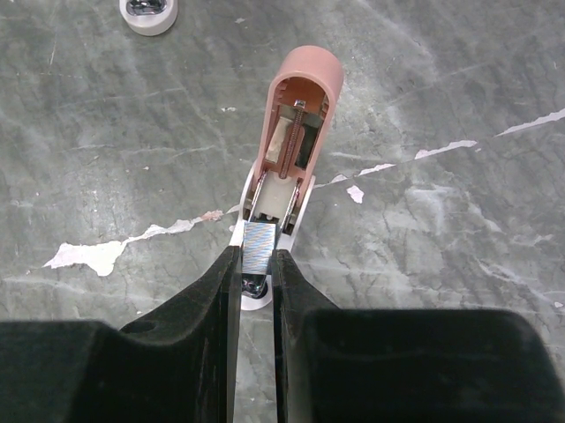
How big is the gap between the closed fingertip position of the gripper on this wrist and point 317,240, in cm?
4.1

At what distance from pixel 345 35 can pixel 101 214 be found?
150 mm

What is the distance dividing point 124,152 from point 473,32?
0.184 metres

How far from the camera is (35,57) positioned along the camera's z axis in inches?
7.52

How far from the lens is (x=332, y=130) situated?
187 mm

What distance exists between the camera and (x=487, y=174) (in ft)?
0.605

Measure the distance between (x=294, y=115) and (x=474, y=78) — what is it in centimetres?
10.5

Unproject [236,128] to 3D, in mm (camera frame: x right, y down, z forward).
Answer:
(-23, -41, 187)

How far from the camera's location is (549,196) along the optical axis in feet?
0.601

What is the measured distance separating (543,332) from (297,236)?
120mm

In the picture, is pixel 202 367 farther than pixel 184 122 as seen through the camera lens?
No

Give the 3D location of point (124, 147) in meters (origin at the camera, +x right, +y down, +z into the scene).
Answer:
(-0.078, -0.031, 0.186)

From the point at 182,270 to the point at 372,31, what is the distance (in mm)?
150

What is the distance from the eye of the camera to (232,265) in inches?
4.72

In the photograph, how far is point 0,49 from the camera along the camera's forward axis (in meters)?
0.192

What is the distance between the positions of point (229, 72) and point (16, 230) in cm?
13.0

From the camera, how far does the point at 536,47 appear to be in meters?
0.191

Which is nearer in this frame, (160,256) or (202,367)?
(202,367)

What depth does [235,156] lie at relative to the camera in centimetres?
18.5

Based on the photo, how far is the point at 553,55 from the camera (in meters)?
0.191

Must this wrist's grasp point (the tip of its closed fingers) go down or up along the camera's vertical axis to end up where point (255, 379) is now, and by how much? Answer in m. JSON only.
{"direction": "down", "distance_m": 0.059}

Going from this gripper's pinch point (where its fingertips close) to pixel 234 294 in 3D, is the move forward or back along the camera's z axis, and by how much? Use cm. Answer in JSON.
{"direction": "back", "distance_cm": 3.8}

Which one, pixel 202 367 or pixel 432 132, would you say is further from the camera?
pixel 432 132

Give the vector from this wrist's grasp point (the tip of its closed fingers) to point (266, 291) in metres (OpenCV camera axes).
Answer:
(0.002, 0.016, 0.013)

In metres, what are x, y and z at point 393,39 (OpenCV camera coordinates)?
(0.055, -0.086, 0.192)
